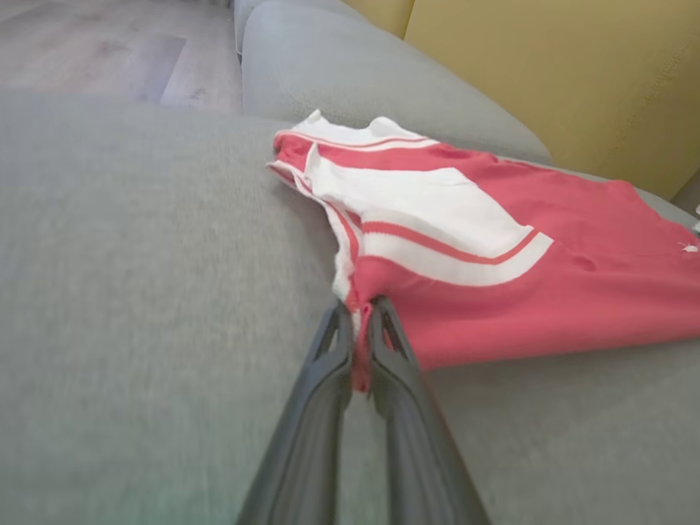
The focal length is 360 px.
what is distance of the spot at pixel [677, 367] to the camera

Around 194mm.

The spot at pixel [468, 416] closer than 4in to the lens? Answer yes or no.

No

